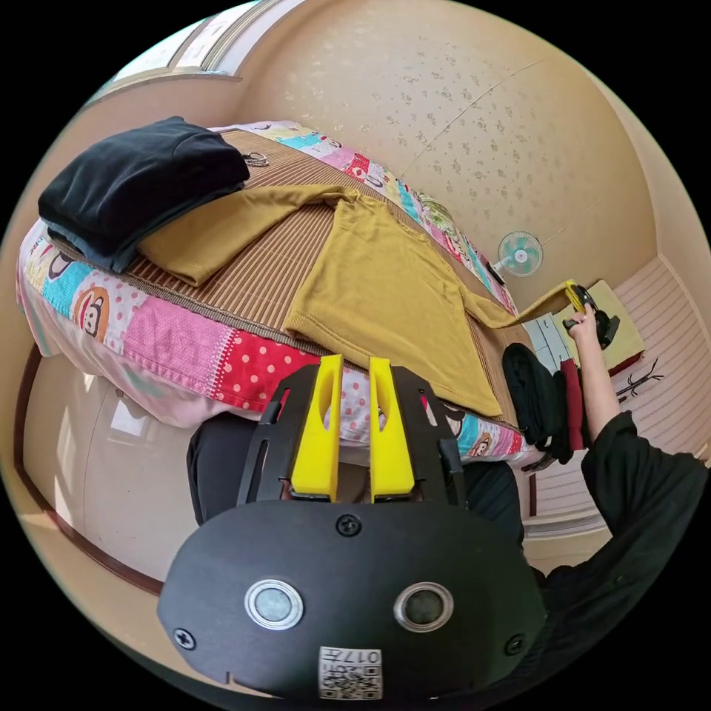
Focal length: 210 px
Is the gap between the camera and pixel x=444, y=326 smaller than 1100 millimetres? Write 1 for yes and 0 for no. 1
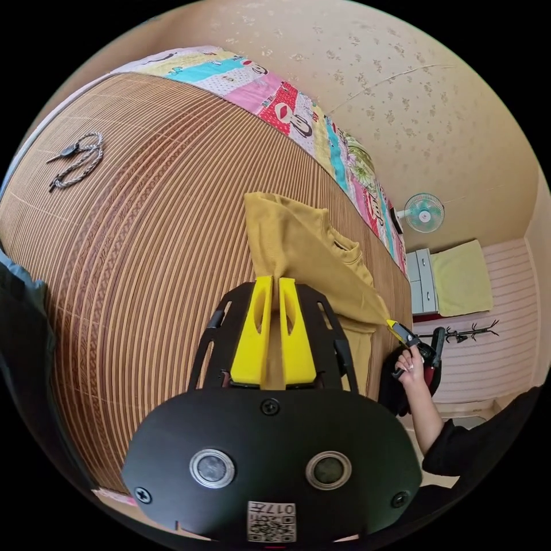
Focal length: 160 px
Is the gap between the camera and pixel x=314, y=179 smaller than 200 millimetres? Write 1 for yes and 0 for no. 0
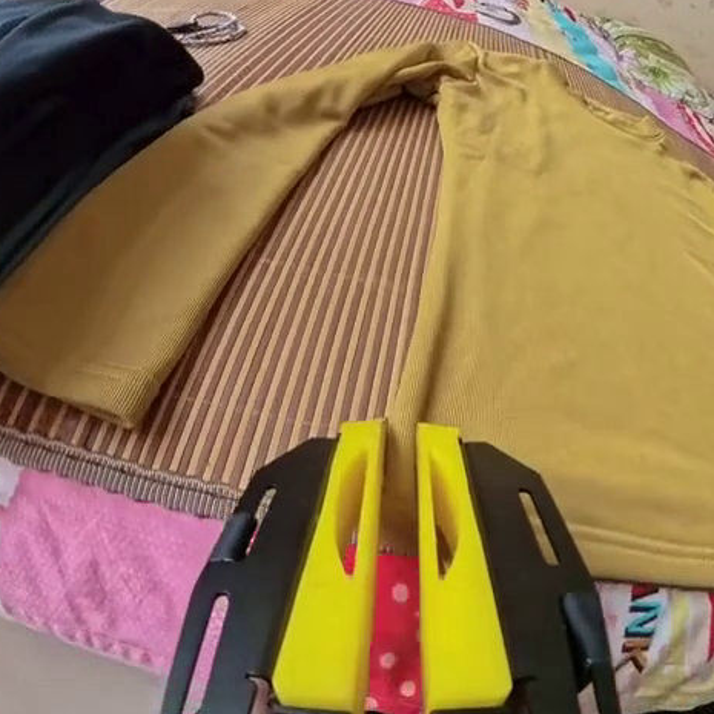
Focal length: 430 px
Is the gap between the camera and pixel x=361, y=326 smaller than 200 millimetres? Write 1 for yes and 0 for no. 0
